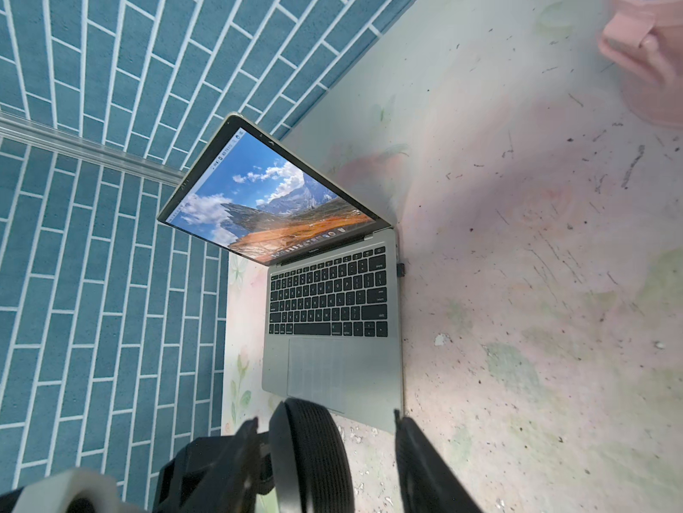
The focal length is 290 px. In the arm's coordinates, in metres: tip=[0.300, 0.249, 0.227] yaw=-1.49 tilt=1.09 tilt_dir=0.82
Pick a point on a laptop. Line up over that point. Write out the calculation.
Laptop: at (251, 200)
Going straight down, the gripper lands at: (545, 383)
Offset right in the image ≈ -0.214 m
Offset up in the image ≈ 0.178 m
Image right, in the arm's axes = (cos(yaw), sin(yaw)) = (cos(-1.49), sin(-1.49)) = (0.081, -0.997)
Image up, in the arm's axes = (-sin(yaw), cos(yaw)) = (0.997, 0.081)
Move = offset right × image right + offset up × image up = -0.214 × (0.081, -0.997) + 0.178 × (0.997, 0.081) = (0.160, 0.228) m
Goal = tip + move = (0.300, 0.249) + (0.160, 0.228) = (0.460, 0.477) m
Distance to move = √(0.160² + 0.228²) = 0.279 m
Lined up to begin with (within 0.02 m)? 0.279 ≥ 0.02, so no
